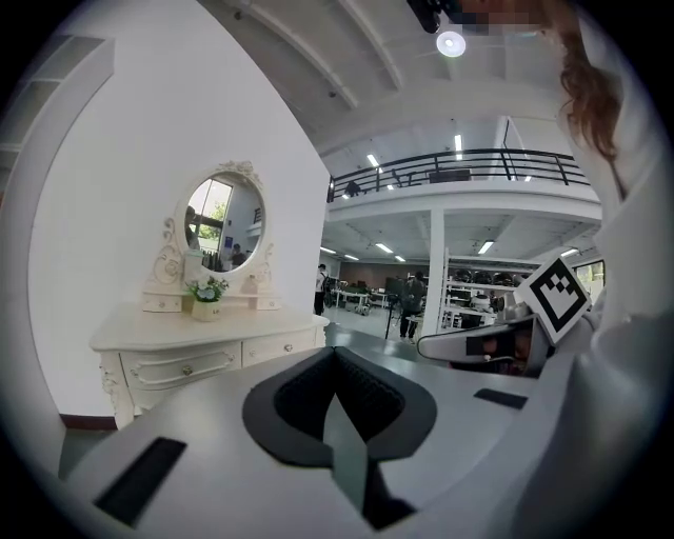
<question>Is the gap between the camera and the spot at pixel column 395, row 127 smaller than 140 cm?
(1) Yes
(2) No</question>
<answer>2</answer>
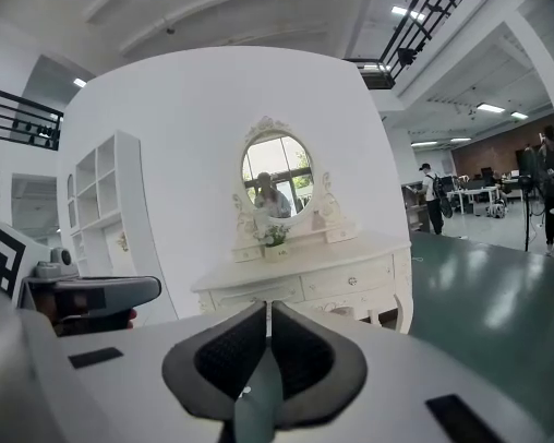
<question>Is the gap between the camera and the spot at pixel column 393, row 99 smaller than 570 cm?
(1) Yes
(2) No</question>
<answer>1</answer>
